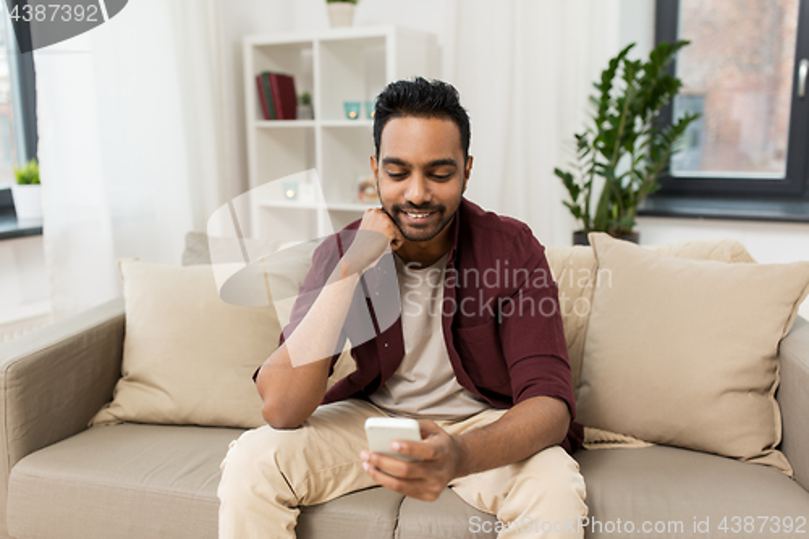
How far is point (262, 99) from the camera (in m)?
3.03
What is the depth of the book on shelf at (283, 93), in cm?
302.9
